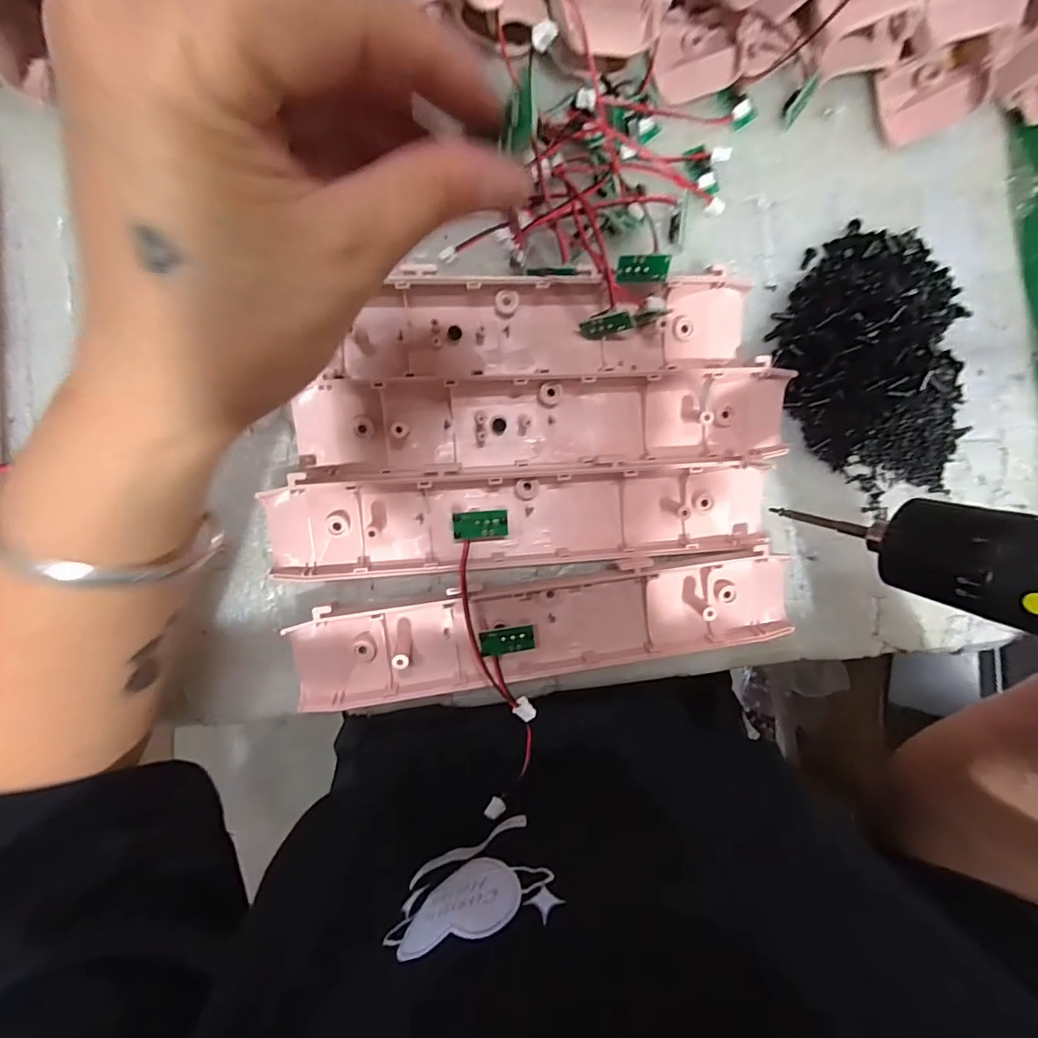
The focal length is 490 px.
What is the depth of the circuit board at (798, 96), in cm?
29.5
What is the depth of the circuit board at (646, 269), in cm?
26.2
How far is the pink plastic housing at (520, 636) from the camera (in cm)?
26.8
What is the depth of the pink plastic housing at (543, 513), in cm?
27.1
